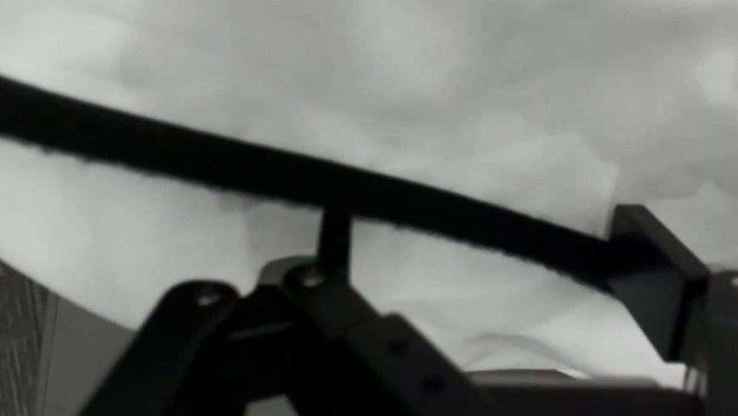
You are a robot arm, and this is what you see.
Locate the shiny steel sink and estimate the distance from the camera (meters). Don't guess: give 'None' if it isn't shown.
None
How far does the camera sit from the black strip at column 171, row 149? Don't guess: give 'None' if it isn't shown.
0.139 m, roughly.
